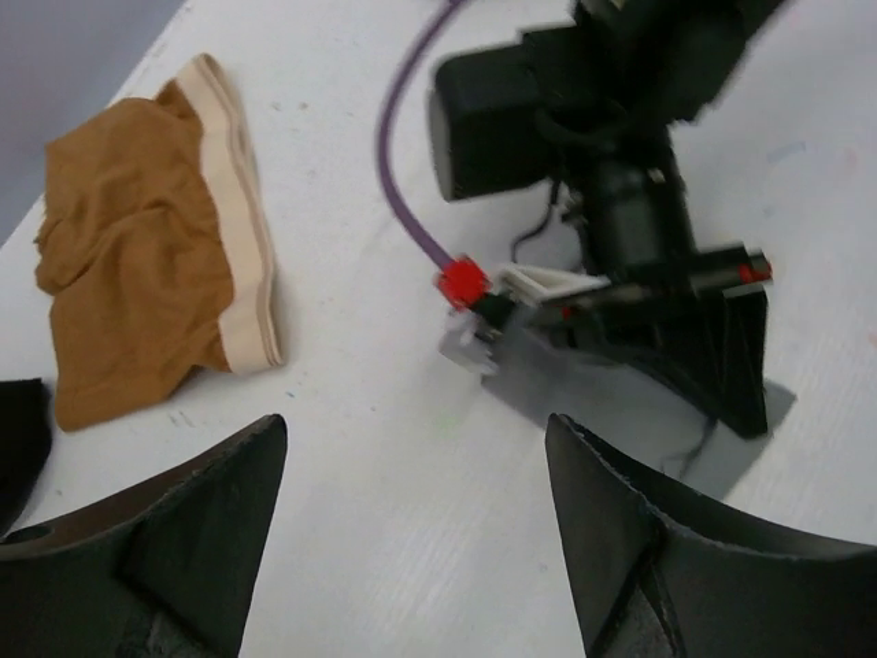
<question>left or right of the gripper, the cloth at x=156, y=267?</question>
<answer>left</answer>
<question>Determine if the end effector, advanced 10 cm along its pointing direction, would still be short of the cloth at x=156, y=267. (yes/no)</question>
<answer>Yes</answer>
